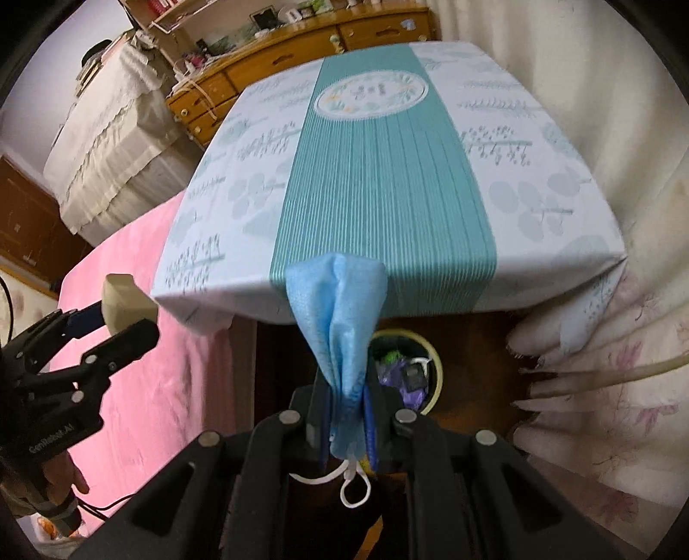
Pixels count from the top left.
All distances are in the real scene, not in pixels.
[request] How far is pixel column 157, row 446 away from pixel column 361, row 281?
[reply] Approx. 60.5 centimeters
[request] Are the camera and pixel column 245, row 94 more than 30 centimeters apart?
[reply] Yes
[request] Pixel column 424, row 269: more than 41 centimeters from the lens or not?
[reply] No
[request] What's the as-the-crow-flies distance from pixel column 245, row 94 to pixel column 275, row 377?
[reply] Approx. 89.1 centimeters
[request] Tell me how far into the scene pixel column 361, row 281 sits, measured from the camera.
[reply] Approx. 10.8 centimeters
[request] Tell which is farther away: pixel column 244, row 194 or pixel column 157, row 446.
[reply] Pixel column 157, row 446
